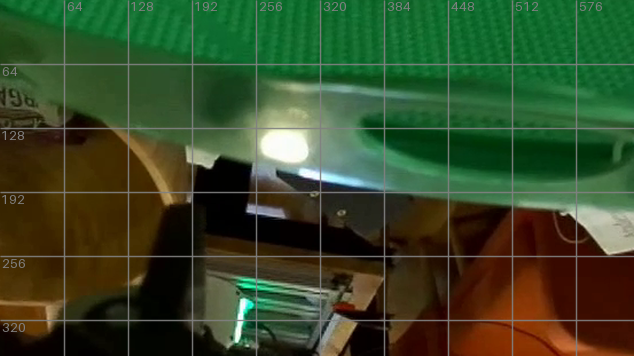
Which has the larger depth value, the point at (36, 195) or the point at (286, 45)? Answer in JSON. {"answer": "point at (36, 195)"}
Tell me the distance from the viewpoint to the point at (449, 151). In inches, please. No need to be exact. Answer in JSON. {"answer_in": 6}
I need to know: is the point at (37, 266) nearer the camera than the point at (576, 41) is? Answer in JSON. {"answer": false}
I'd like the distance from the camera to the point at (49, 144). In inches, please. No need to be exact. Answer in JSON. {"answer_in": 21}
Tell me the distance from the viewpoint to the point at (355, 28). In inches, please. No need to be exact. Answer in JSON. {"answer_in": 8}
